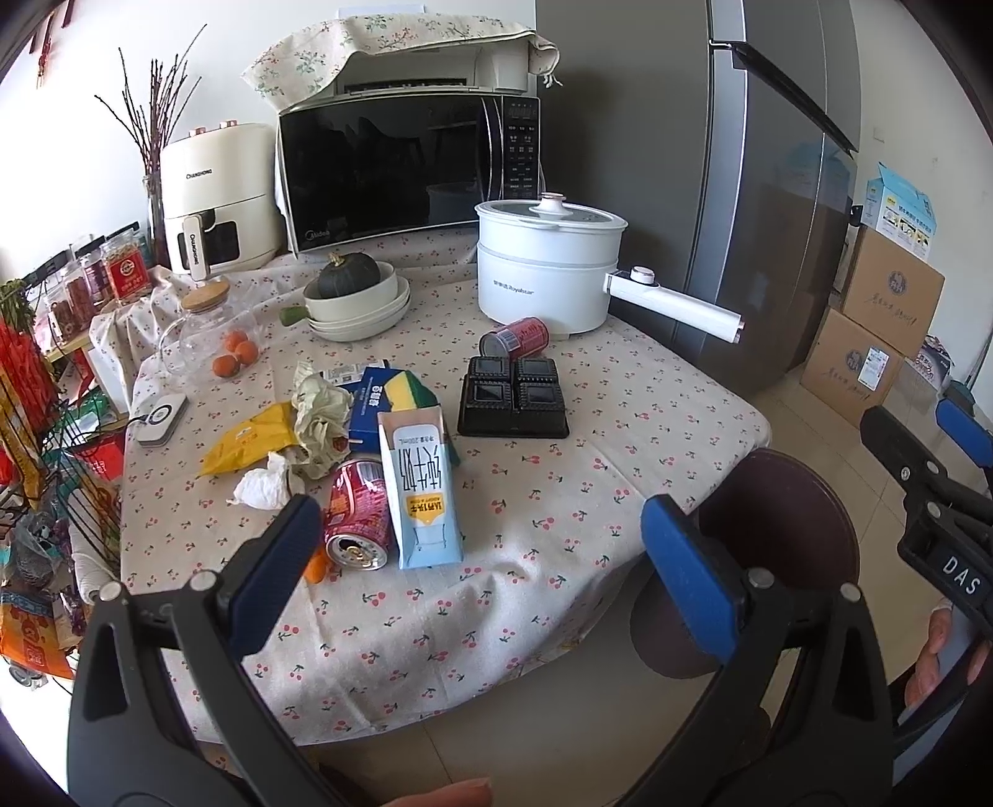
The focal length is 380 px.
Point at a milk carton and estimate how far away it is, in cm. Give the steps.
Location: (421, 491)
Edge pixels: (387, 492), (452, 482)
Span in the image = sqrt((452 - 387)^2 + (492 - 482)^2) = 66 px
True span: about 4.9 cm
Distance from the camera = focal length * true span / span in the image = 380 * 4.9 / 66 = 28.2 cm
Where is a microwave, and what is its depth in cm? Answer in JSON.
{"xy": [410, 168], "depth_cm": 54.4}
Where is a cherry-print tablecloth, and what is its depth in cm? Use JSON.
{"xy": [559, 497], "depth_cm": 31.7}
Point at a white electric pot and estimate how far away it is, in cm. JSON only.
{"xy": [547, 274], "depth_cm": 49.2}
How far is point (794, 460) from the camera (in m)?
0.37
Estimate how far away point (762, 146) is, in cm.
38.7
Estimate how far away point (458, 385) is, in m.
0.46
